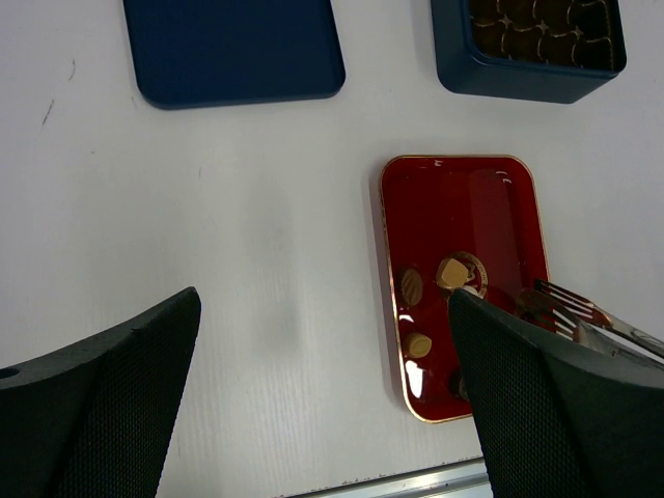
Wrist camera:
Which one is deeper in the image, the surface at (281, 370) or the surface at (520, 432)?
The surface at (281, 370)
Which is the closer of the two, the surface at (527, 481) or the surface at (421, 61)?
The surface at (527, 481)
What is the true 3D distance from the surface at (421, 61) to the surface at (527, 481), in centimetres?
Around 41.1 centimetres
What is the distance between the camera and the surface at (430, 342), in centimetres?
Around 36.0 centimetres
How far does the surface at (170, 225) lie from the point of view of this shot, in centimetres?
Around 33.5 centimetres
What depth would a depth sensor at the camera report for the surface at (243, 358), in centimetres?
Around 33.4 centimetres
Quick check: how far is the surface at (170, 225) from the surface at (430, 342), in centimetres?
Around 24.4 centimetres
